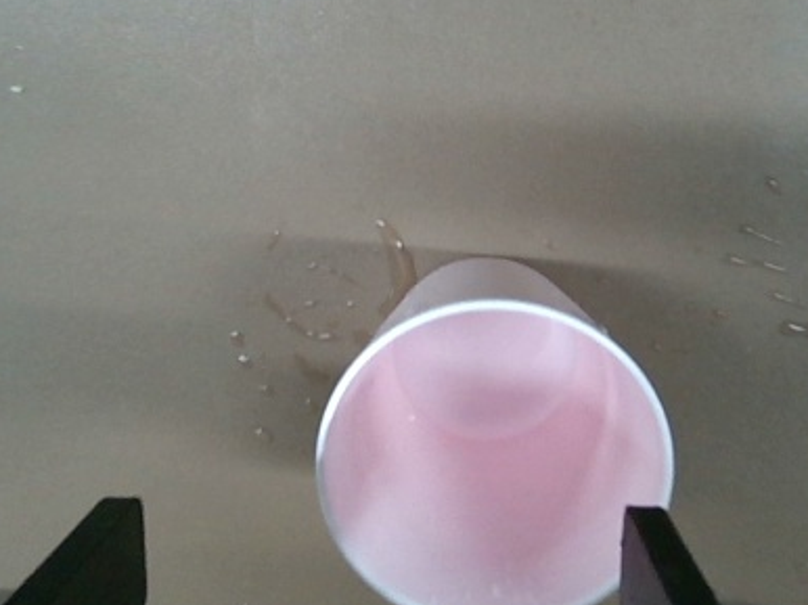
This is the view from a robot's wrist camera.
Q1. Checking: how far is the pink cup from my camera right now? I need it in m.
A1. 0.257 m

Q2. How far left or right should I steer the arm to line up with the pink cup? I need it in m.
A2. 0.028 m right

